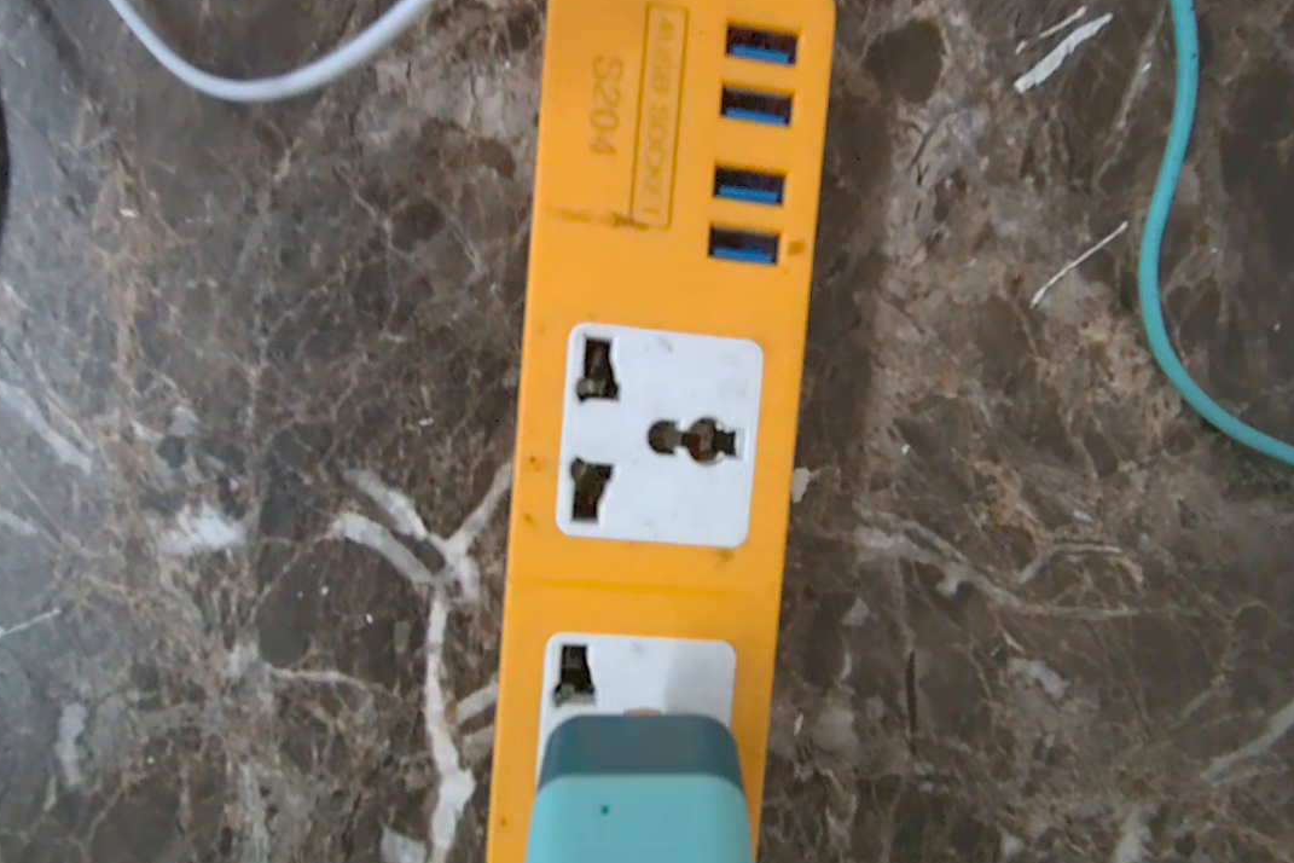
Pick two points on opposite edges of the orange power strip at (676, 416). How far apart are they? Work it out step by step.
Physical size ≈ 4.8 cm
Edge pixels: (519, 404), (795, 425)
Apparent size = √((795 - 519)² + (425 - 404)²) = 277 px
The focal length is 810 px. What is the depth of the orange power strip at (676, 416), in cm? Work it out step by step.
Depth = focal length × physical size / apparent size = 810 × 4.8 / 277 = 14.0 cm
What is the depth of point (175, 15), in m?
0.151
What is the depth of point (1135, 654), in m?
0.189
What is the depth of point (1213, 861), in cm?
19.7
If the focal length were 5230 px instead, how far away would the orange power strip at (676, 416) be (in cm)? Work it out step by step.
Depth = focal length × physical size / apparent size = 5230 × 4.8 / 277 = 90.6 cm
